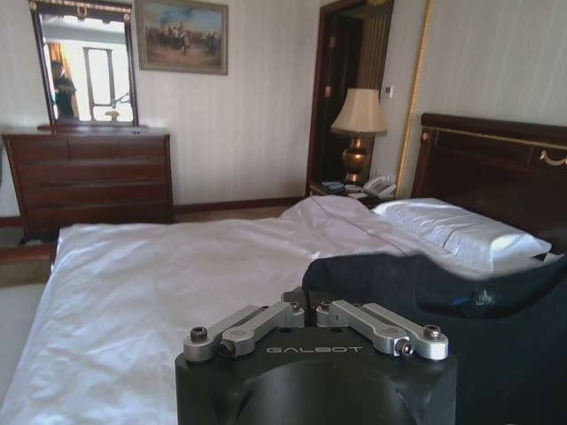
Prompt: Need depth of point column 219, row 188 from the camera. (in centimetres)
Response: about 366.9 cm

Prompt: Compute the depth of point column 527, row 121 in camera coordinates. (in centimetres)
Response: about 172.6 cm

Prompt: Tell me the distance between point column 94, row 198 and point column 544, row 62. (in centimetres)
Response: about 305.2 cm

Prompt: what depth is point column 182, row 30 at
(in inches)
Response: about 119.8 in

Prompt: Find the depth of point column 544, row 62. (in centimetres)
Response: about 163.8 cm

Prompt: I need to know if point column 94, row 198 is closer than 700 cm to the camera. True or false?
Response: true

